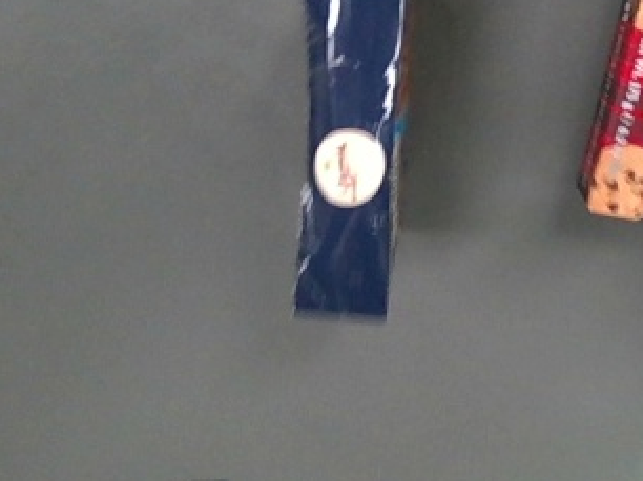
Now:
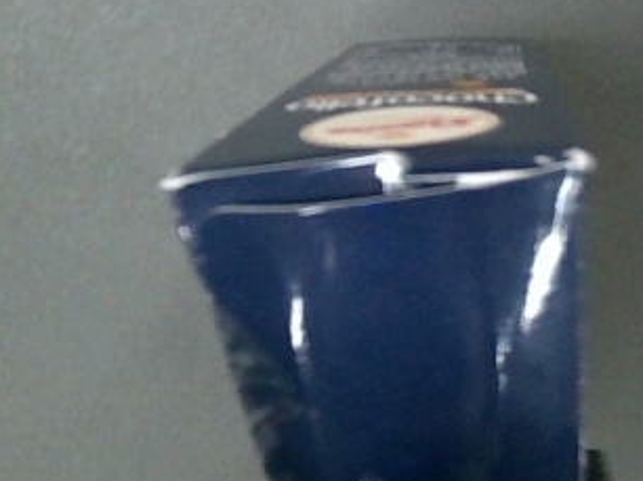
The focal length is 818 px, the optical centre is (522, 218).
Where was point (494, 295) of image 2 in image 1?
moved
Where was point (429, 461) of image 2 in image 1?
moved
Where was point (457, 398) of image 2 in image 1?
moved
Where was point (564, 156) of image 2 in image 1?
moved
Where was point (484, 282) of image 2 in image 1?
moved
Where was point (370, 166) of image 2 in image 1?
moved
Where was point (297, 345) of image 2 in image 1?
moved
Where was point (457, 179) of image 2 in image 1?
moved
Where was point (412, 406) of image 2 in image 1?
moved
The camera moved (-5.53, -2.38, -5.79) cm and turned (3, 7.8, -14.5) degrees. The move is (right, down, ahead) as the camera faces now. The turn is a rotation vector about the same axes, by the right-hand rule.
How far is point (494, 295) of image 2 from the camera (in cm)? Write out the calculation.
Same point in image 1: it moved, so can't triangulate
Depth by eye: about 8.1 cm
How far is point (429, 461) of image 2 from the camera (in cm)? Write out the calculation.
Same point in image 1: it moved, so can't triangulate
Depth by eye: about 8.8 cm
